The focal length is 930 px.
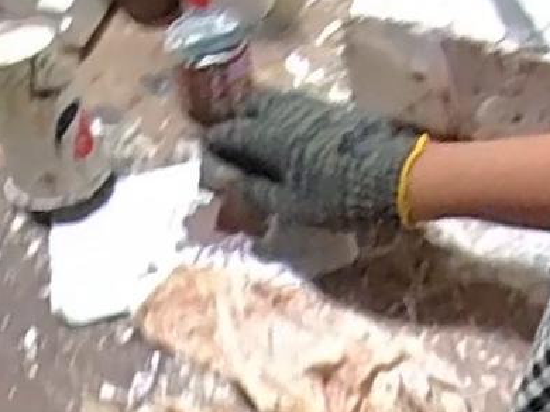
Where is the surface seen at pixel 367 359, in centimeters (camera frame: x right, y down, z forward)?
(5.7, 9.4, 57.6)

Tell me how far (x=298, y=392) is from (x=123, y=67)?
0.395 metres

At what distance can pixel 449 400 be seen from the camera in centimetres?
59.8

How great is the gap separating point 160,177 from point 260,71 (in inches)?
5.58

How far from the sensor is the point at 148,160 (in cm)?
78.5

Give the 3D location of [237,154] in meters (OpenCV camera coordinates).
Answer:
(-0.027, -0.037, 0.670)

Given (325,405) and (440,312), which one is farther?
(440,312)

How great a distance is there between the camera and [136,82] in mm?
849

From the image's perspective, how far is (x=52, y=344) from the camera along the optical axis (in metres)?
0.671

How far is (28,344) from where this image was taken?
67.5 centimetres

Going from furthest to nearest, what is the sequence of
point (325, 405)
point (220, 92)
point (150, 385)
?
1. point (220, 92)
2. point (150, 385)
3. point (325, 405)

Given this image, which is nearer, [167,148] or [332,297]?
[332,297]

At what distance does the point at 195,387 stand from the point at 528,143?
275mm

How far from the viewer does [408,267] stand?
677 mm

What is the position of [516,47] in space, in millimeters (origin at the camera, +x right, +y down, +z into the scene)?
(168, -110, 647)

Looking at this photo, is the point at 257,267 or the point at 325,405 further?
the point at 257,267

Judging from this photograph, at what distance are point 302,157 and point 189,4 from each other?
328 millimetres

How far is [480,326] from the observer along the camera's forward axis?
63.9 cm

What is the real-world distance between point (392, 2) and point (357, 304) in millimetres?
220

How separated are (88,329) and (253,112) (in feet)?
0.650

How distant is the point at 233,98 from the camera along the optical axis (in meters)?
0.769

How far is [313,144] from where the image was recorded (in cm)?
61.5

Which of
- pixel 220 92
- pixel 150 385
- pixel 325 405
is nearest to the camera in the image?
pixel 325 405
